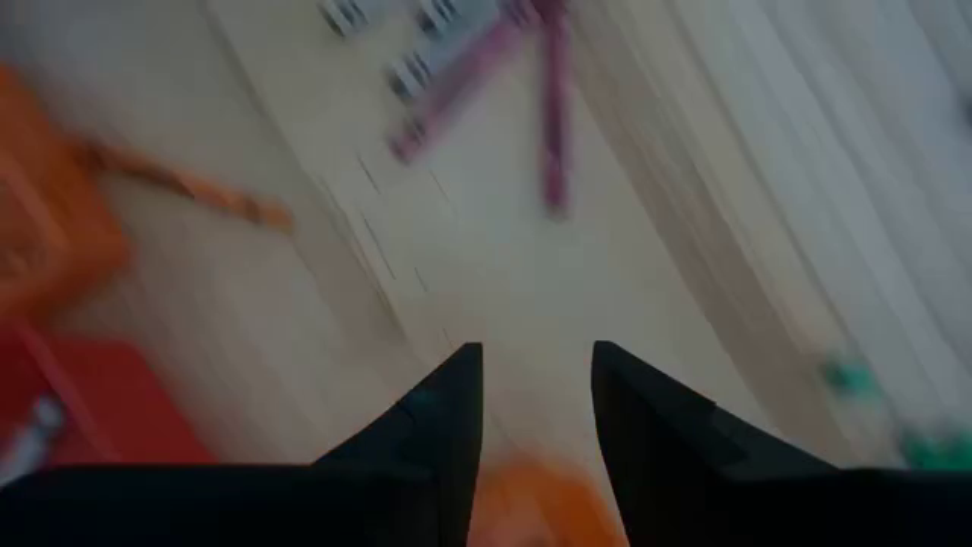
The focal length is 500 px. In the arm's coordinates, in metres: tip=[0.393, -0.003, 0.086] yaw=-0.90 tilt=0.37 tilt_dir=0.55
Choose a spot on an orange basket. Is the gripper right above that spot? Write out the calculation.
Orange basket: pixel (63, 240)
Spot straight below the gripper: (507, 322)
Offset right in the picture ≈ -0.130 m
Offset up in the picture ≈ 0.028 m
Picture right, in the arm's axes = (cos(yaw), sin(yaw)) = (cos(-0.90), sin(-0.90)) = (0.622, -0.783)
Picture up, in the arm's axes = (-sin(yaw), cos(yaw)) = (0.783, 0.622)
Move = offset right * picture right + offset up * picture up = -0.130 * (0.622, -0.783) + 0.028 * (0.783, 0.622) = (-0.059, 0.119) m
New position = tip + move = (0.393, -0.003) + (-0.059, 0.119) = (0.334, 0.116) m
Length of the move = sqrt((-0.059)^2 + 0.119^2) = 0.133 m
Lined up (within 0.02 m)? 0.133 >= 0.02, so no
